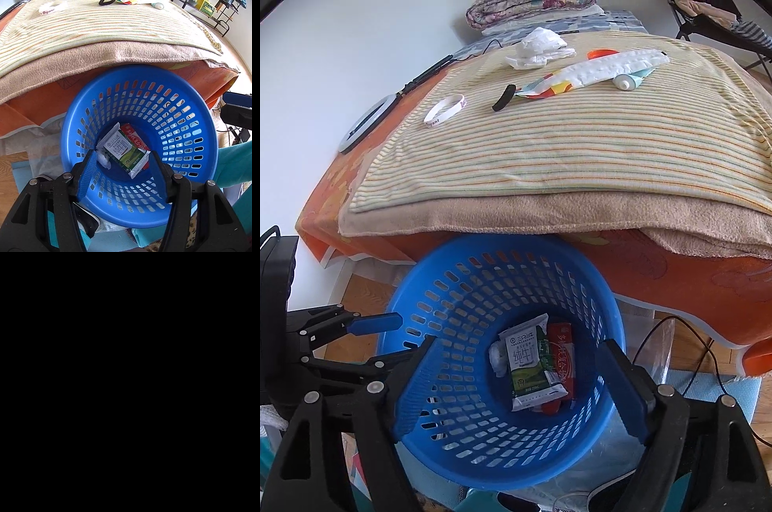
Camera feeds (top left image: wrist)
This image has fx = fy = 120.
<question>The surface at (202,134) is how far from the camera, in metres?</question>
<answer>Approx. 0.204 m.</answer>
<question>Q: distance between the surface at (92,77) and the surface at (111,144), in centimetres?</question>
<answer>Approx. 22.2 cm.</answer>
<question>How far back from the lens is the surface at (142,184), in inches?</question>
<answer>Approx. 11.8 in.</answer>
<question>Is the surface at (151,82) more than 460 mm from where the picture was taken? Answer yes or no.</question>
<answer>No.</answer>
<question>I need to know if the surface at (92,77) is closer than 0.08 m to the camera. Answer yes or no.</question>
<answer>No.</answer>
